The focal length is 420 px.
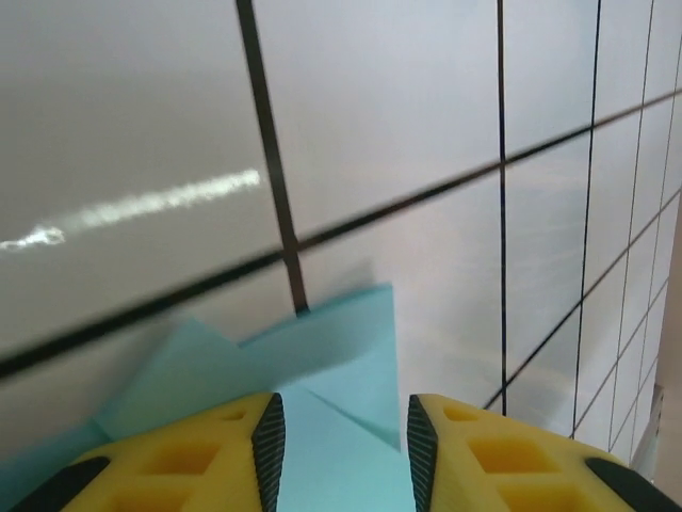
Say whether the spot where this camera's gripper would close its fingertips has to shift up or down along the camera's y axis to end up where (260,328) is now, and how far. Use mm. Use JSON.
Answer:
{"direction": "up", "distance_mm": 19}

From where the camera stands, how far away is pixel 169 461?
70mm

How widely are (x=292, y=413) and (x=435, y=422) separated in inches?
1.50

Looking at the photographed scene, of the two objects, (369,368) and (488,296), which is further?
(488,296)

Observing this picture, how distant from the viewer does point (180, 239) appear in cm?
7.6

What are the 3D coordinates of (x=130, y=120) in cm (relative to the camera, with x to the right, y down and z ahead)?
(-3.4, -2.2, 6.7)

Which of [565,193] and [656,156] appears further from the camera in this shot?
[656,156]

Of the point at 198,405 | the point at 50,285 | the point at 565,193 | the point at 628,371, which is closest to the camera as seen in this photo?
the point at 50,285

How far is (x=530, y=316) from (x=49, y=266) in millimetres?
191

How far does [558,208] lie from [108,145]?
196 millimetres

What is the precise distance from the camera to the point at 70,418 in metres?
0.07

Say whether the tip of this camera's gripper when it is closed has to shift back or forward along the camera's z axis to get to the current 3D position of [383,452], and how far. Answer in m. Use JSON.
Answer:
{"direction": "forward", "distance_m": 0.032}

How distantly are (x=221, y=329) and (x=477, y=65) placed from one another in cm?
11.4

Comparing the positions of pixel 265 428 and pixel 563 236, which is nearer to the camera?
pixel 265 428

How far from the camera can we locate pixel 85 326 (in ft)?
0.22

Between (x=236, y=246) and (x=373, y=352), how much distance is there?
0.175ft

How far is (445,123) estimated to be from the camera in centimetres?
12.7

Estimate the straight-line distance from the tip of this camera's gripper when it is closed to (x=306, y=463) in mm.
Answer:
23

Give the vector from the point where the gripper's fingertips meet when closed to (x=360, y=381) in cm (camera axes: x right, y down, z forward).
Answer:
(0.5, -0.1, 2.1)

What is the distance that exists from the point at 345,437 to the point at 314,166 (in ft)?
0.24

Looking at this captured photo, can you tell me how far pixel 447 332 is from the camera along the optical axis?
14.6cm

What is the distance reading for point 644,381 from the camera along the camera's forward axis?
45.8 cm

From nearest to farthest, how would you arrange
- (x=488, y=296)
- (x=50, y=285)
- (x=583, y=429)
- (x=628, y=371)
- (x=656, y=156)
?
(x=50, y=285)
(x=488, y=296)
(x=583, y=429)
(x=656, y=156)
(x=628, y=371)

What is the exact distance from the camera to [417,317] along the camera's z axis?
132 millimetres

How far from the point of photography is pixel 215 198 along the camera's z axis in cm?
8.0

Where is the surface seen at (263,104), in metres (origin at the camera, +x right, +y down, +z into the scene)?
(-0.015, -0.031, 0.083)

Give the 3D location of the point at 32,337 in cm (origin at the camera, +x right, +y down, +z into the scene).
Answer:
(-4.6, 1.2, 6.3)
